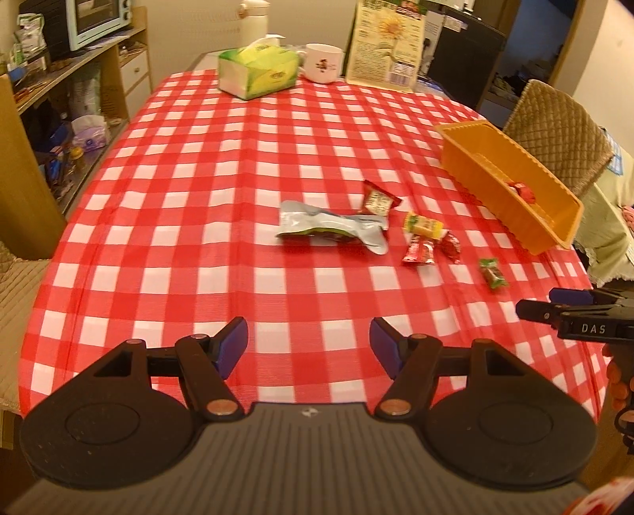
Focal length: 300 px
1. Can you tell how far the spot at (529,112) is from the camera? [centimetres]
Close to 77 cm.
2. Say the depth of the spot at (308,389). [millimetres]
Depth: 214 mm.
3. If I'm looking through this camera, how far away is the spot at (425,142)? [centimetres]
Roughly 49 cm from the viewpoint.
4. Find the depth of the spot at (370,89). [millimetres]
Roughly 621 mm.
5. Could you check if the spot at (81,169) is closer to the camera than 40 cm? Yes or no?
no
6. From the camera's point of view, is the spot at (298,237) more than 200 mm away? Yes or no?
yes
